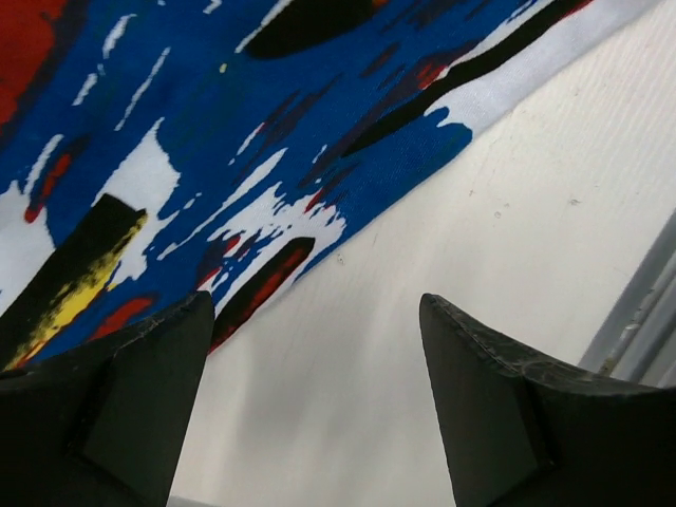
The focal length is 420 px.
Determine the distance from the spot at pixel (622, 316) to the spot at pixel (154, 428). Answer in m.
0.21
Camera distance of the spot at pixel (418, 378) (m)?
0.21
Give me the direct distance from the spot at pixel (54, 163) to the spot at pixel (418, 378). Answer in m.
0.18
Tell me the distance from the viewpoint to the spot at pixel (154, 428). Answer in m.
0.10
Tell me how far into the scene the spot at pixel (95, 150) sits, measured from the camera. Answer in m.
0.16
